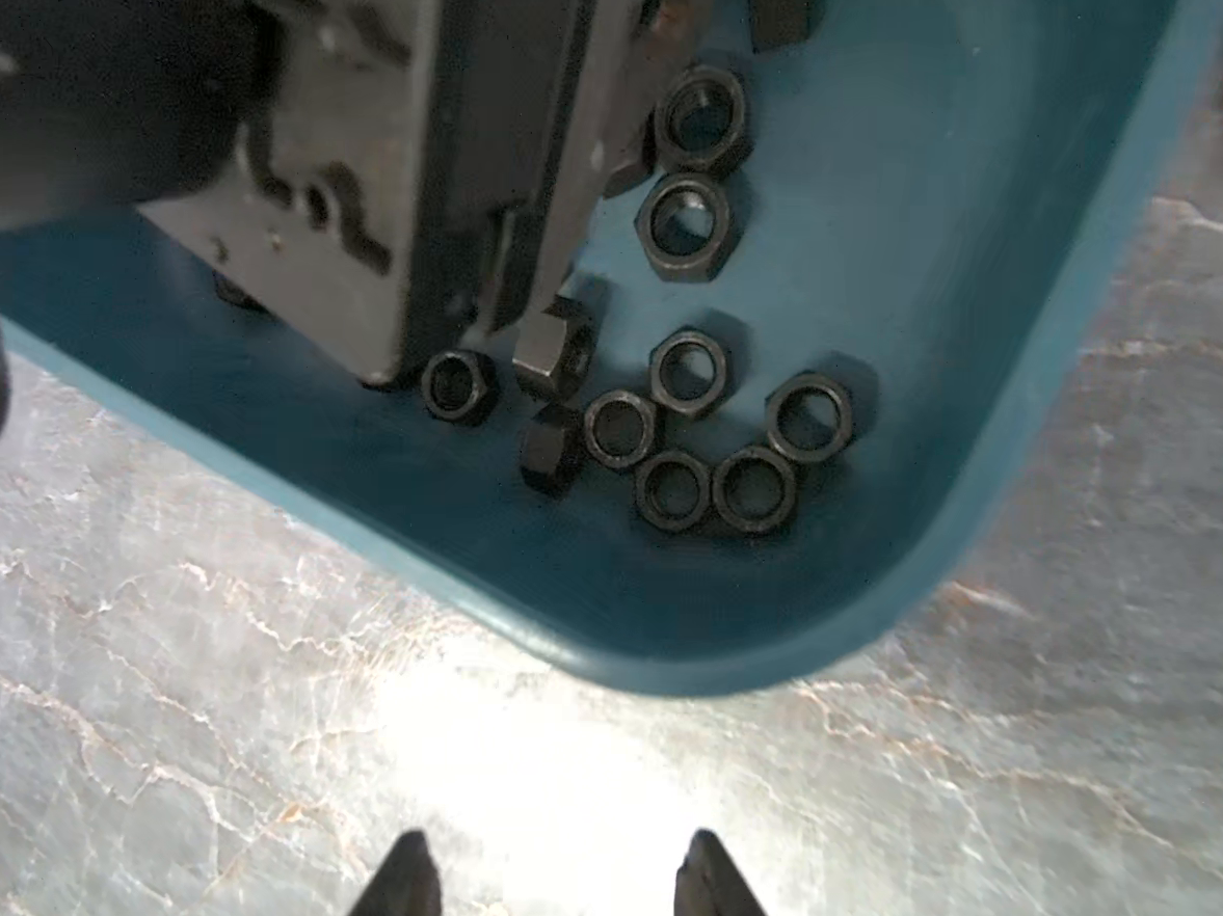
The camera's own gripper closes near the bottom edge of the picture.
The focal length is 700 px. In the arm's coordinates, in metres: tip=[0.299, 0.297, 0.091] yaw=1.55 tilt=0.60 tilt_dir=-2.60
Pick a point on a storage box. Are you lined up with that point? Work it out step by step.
Storage box: at (952, 141)
Spot straight below the gripper: (660, 722)
Offset right in the image ~ 0.063 m
Offset up in the image ~ 0.118 m
Image right, in the arm's axes = (cos(yaw), sin(yaw)) = (cos(1.55), sin(1.55)) = (0.021, 1.000)
Image up, in the arm's axes = (-sin(yaw), cos(yaw)) = (-1.000, 0.021)
Move = offset right * image right + offset up * image up = 0.063 * (0.021, 1.000) + 0.118 * (-1.000, 0.021) = (-0.117, 0.065) m
Target = tip + move = (0.299, 0.297) + (-0.117, 0.065) = (0.182, 0.362) m
Length of the move = sqrt((-0.117)**2 + 0.065**2) = 0.134 m
Lined up (within 0.02 m)? 0.134 >= 0.02, so no
